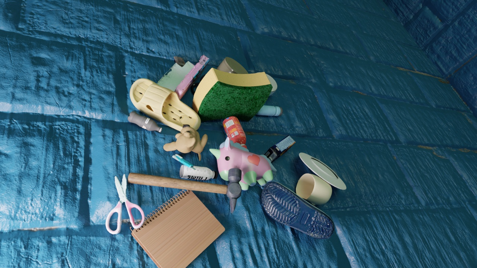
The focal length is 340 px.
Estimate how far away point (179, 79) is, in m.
1.202
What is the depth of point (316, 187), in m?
1.147
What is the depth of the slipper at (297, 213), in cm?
109.7
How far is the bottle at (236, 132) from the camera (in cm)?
120.5
